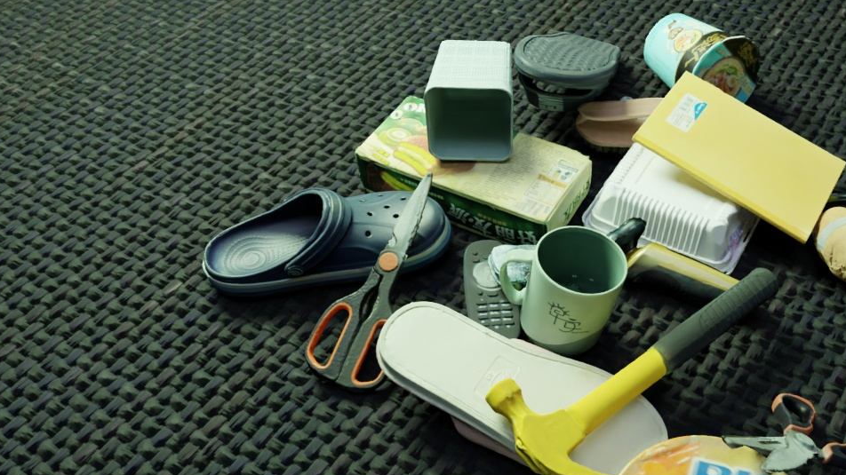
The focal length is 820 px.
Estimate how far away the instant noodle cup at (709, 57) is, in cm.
100.8
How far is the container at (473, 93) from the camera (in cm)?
87.5
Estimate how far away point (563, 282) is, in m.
0.718
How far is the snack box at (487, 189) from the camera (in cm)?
90.5
